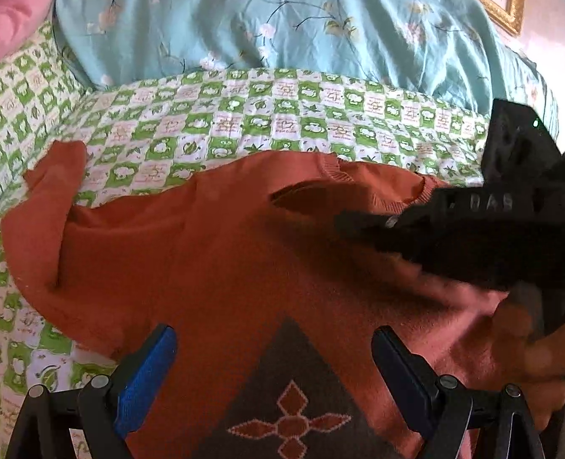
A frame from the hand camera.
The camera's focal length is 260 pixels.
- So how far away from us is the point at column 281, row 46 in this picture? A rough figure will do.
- 37 cm
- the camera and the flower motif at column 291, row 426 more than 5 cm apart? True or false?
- True
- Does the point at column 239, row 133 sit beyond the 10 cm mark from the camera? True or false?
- True
